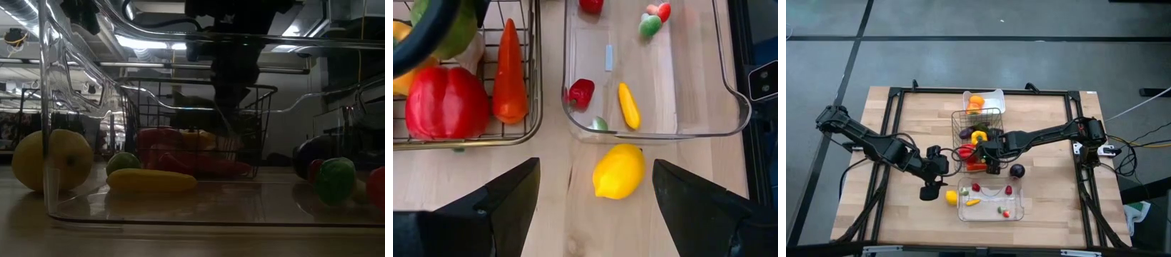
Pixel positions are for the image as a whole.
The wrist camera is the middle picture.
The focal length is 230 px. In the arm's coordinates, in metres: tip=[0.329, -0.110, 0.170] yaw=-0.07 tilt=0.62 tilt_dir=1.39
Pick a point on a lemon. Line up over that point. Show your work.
Lemon: at (620, 171)
Going straight down, the gripper lands at: (567, 185)
Offset right in the image ≈ 0.054 m
Offset up in the image ≈ 0.013 m
Image right, in the arm's axes = (cos(yaw), sin(yaw)) = (cos(-0.07), sin(-0.07)) = (0.998, -0.070)
Image up, in the arm's axes = (-sin(yaw), cos(yaw)) = (0.070, 0.998)
Move = offset right * image right + offset up * image up = 0.054 * (0.998, -0.070) + 0.013 * (0.070, 0.998) = (0.055, 0.009) m
New position = tip + move = (0.329, -0.110) + (0.055, 0.009) = (0.384, -0.101) m
Length of the move = sqrt(0.055^2 + 0.009^2) = 0.056 m
Lined up before the move (within 0.02 m)? 0.056 >= 0.02, so no
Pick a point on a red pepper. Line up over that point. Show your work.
Red pepper: at (447, 104)
Going straight down, the gripper lands at: (567, 185)
Offset right in the image ≈ -0.124 m
Offset up in the image ≈ 0.076 m
Image right, in the arm's axes = (cos(yaw), sin(yaw)) = (cos(-0.07), sin(-0.07)) = (0.998, -0.070)
Image up, in the arm's axes = (-sin(yaw), cos(yaw)) = (0.070, 0.998)
Move = offset right * image right + offset up * image up = -0.124 * (0.998, -0.070) + 0.076 * (0.070, 0.998) = (-0.118, 0.085) m
New position = tip + move = (0.329, -0.110) + (-0.118, 0.085) = (0.211, -0.025) m
Length of the move = sqrt((-0.118)^2 + 0.085^2) = 0.145 m
Lined up before the move (within 0.02 m)? 0.145 >= 0.02, so no
